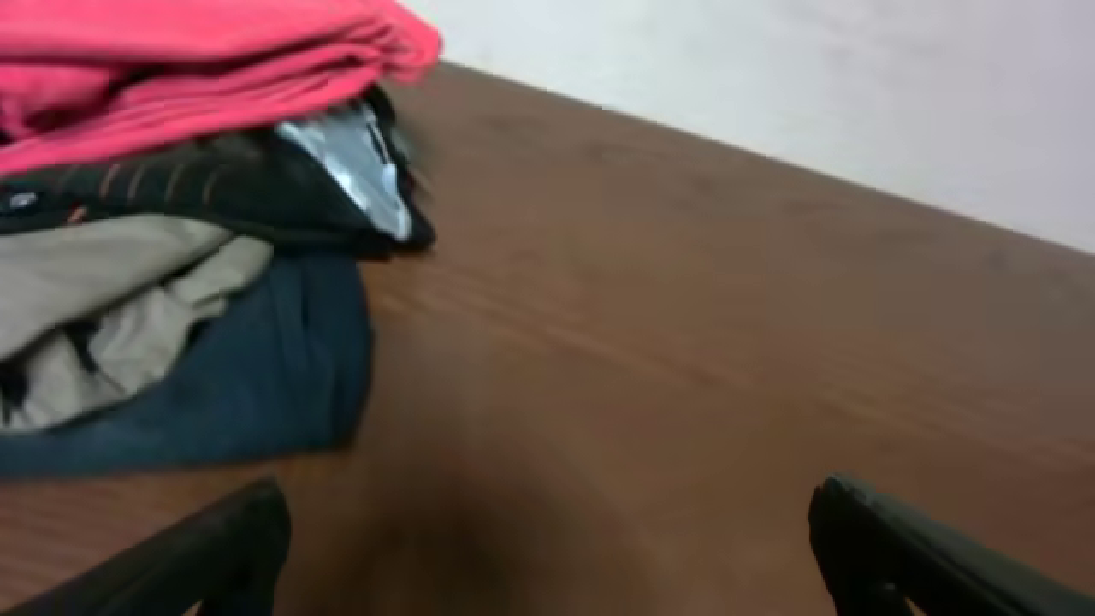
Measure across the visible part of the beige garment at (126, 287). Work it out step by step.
Actual size: about 6.6 cm
Opposite edges: (116, 220), (143, 387)
Apparent size = sqrt((143 - 116)^2 + (387 - 220)^2) = 169 px
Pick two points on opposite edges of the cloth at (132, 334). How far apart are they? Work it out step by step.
Actual size: about 3.1 cm
Opposite edges: (117, 304), (156, 380)
Apparent size = sqrt((156 - 117)^2 + (380 - 304)^2) = 85 px
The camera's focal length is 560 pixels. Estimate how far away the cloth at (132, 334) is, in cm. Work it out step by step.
Distance = focal length * actual size / apparent size = 560 * 3.1 / 85 = 20.4 cm
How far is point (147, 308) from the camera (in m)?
0.211
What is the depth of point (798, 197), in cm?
54.9
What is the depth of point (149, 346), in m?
0.208
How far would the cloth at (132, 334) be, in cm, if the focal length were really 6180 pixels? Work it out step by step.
Distance = focal length * actual size / apparent size = 6180 * 3.1 / 85 = 225.4 cm
